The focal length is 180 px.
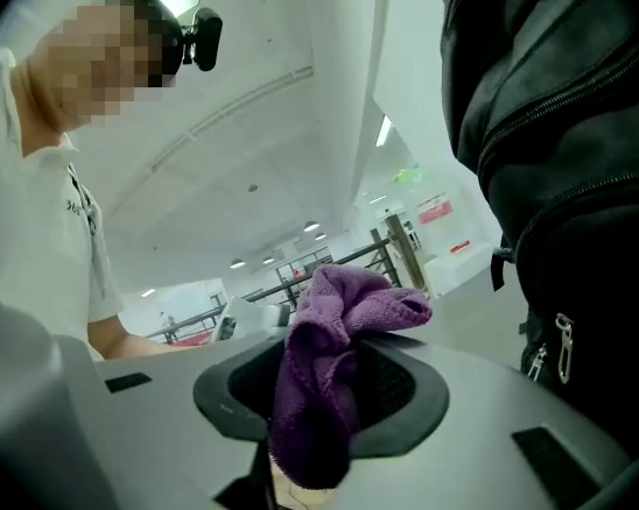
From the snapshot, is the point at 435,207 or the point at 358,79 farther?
the point at 358,79

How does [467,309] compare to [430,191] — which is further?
[430,191]

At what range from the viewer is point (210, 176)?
9.663 ft

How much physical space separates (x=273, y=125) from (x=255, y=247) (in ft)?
10.012

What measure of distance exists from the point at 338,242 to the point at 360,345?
4.626 meters

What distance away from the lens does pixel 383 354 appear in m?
0.073

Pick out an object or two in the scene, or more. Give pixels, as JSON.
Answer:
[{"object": "cloth", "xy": [330, 373]}, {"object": "backpack", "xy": [575, 175]}]

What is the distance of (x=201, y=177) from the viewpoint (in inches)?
112.12

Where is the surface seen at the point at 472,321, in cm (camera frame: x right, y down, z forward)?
(45.3, 20.8, 41.1)

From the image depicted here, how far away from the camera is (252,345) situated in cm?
8.3

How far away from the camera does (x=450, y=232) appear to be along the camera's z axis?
28.17 inches

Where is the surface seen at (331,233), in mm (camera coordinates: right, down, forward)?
(331, -580, 4712)

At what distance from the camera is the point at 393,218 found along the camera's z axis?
86.94 inches

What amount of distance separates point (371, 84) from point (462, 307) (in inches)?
60.38

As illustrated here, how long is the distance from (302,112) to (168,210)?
133.06 inches

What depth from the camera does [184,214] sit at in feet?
10.896

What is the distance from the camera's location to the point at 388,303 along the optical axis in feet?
0.317

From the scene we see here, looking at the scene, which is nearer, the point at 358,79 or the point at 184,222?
the point at 358,79
